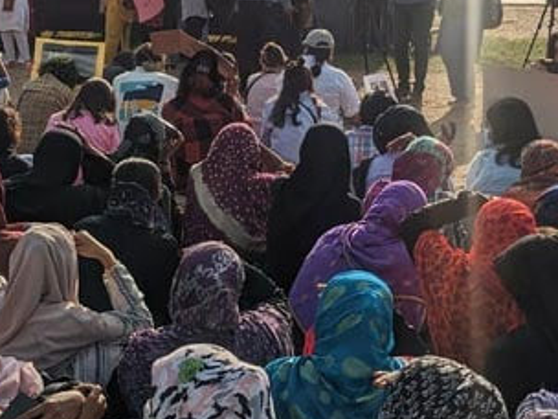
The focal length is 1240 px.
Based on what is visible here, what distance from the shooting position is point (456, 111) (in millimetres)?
11262

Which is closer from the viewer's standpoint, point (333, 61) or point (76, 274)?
point (76, 274)

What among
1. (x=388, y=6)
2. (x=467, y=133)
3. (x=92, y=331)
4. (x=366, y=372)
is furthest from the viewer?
(x=388, y=6)

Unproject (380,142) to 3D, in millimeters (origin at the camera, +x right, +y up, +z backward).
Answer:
(521, 346, -6481)

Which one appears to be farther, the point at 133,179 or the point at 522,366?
the point at 133,179

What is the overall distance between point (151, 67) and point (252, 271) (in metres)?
4.28

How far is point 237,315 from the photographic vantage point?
13.0 feet

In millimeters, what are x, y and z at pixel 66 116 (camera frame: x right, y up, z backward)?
(-1162, 508, -6757)

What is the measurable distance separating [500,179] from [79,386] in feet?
10.5

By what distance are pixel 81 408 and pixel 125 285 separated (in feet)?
4.04

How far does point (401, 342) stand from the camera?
452 cm

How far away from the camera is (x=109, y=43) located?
13.0 m

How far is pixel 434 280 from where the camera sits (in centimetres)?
458

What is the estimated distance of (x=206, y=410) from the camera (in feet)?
8.95

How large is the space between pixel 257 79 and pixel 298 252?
2.98 meters

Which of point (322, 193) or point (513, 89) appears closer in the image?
point (322, 193)

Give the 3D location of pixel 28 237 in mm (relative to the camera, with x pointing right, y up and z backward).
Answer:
(-845, -98, -4156)

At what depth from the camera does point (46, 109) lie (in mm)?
7710

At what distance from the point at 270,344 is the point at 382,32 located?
9.74m

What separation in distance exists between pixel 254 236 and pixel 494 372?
7.12ft

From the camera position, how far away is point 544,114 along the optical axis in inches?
254

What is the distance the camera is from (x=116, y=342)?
4381mm

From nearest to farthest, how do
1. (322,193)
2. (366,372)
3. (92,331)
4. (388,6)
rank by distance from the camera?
(366,372) < (92,331) < (322,193) < (388,6)
